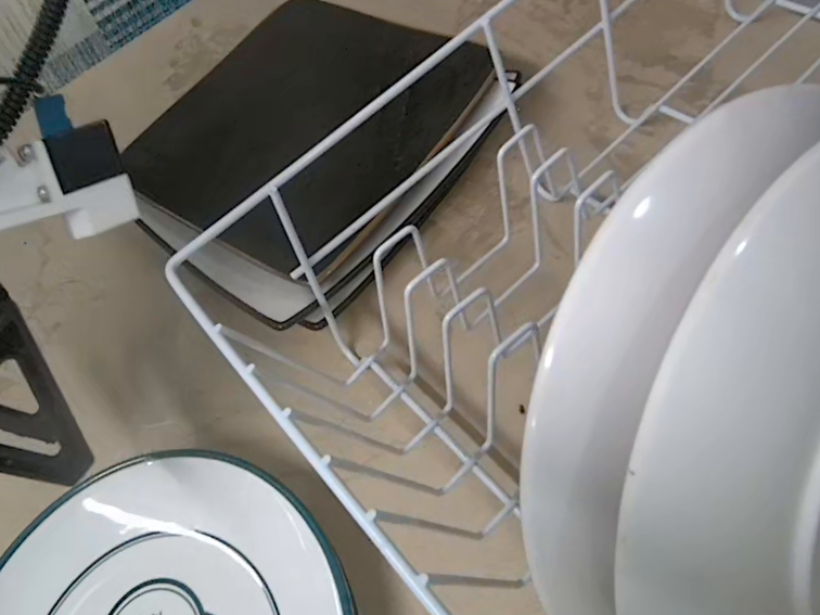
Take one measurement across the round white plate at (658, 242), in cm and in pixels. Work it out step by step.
Actual span ≈ 15.7 cm
Opposite edges: (542, 601), (768, 89)
Apparent span = sqrt((768 - 542)^2 + (601 - 89)^2) = 560 px
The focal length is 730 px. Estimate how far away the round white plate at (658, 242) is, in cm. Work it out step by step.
Distance from the camera = focal length * actual span / apparent span = 730 * 15.7 / 560 = 20.5 cm
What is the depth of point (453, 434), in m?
0.373
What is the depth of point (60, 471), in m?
0.336
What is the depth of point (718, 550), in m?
0.189
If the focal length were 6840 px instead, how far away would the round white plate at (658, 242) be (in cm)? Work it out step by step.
Distance from the camera = focal length * actual span / apparent span = 6840 * 15.7 / 560 = 191.8 cm
